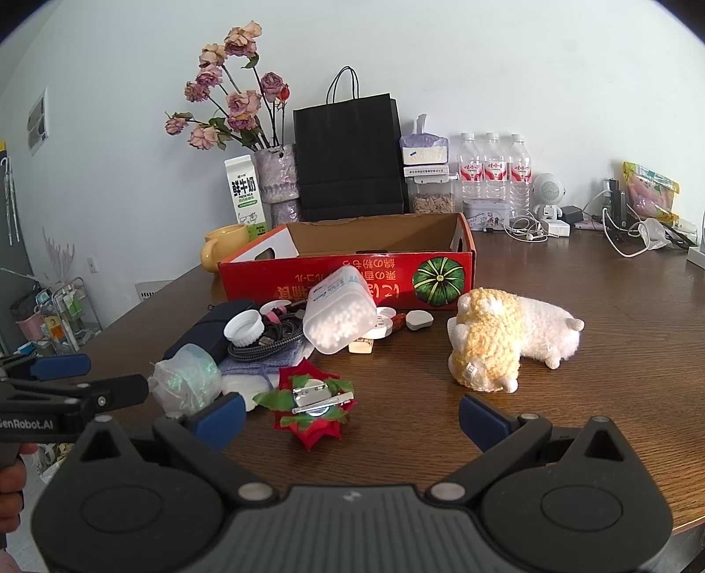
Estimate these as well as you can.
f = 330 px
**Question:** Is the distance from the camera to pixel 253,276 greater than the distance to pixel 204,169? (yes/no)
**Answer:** No.

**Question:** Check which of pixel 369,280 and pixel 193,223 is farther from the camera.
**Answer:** Pixel 193,223.

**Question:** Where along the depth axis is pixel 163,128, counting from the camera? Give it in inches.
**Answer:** 34.4 inches.

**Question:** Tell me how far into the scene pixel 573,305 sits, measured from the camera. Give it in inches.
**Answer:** 13.4 inches.

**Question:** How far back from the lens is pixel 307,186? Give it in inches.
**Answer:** 30.1 inches.

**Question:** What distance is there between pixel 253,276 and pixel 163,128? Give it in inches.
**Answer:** 37.3 inches.

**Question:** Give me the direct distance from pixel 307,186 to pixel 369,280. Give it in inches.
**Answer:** 19.7 inches.

